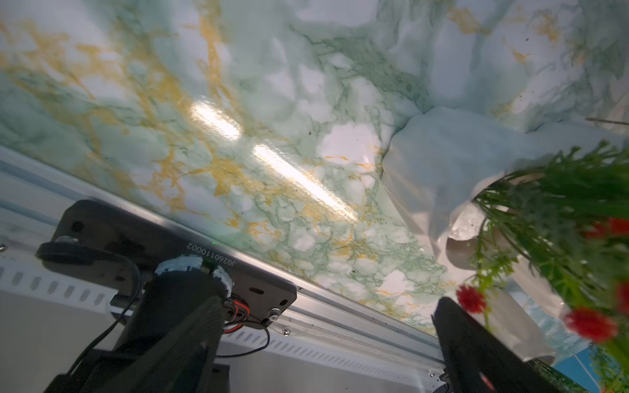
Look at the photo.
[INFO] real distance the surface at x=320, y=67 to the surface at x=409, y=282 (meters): 0.26
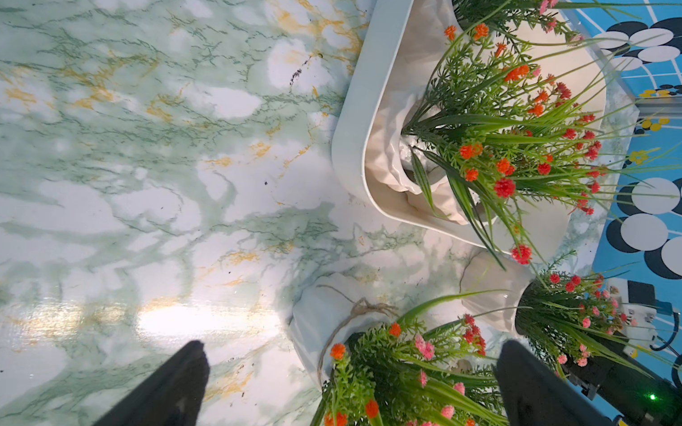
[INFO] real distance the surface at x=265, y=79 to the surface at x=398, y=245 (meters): 0.23
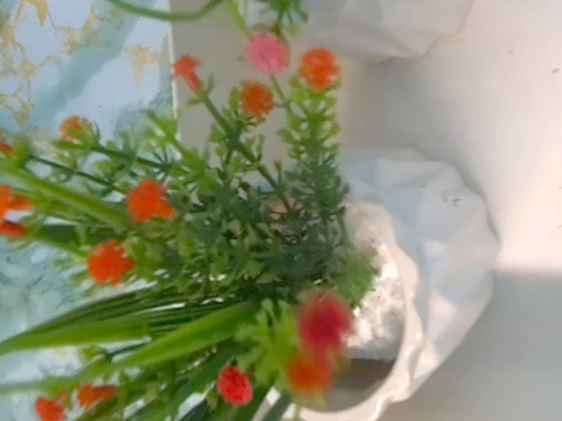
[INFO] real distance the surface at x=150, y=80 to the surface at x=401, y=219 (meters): 0.19
